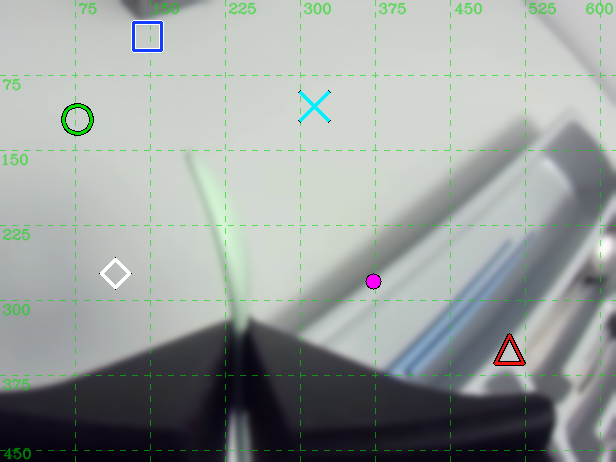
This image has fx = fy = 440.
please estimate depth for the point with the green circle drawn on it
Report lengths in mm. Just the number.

275

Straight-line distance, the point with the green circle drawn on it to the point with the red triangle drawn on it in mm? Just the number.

326

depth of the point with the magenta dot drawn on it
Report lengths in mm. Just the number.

245

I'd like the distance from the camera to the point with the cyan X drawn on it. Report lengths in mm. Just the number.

335

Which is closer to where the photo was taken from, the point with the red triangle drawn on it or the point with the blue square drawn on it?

point with the red triangle drawn on it

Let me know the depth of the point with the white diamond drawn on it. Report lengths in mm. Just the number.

245

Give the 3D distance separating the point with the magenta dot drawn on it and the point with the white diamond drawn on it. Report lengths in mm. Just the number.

150

